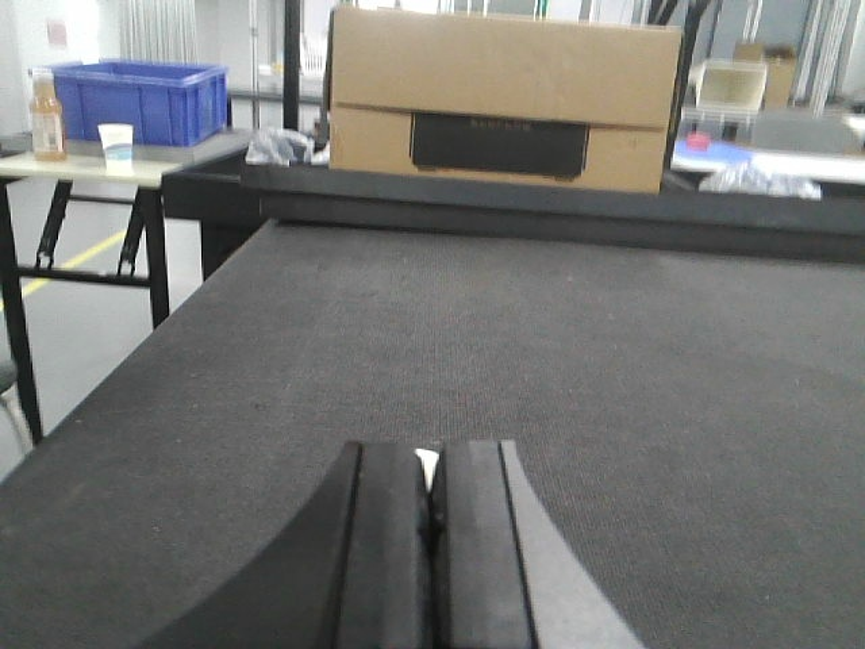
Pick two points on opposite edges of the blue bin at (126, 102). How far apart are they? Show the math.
True size ~ 40.2 cm
Endpoints: (58, 98), (227, 108)
Size in pixels = sqrt((227 - 58)**2 + (108 - 98)**2) = 169 px
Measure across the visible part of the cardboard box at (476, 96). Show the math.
True size ~ 48.6 cm
Endpoints: (326, 86), (674, 111)
Size in pixels = sqrt((674 - 326)**2 + (111 - 86)**2) = 349 px
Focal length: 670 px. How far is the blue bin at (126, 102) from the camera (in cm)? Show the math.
Depth = focal length * true size / size in pixels = 670 * 40.2 / 169 = 159.4 cm
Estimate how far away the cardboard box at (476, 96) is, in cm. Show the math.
Depth = focal length * true size / size in pixels = 670 * 48.6 / 349 = 93.3 cm
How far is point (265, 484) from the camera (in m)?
0.38
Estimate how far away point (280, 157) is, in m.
1.26
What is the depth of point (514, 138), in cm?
93.6
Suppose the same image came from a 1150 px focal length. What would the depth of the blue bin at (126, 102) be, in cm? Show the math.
Depth = focal length * true size / size in pixels = 1150 * 40.2 / 169 = 273.6 cm
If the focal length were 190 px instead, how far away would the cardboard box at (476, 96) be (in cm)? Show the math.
Depth = focal length * true size / size in pixels = 190 * 48.6 / 349 = 26.5 cm
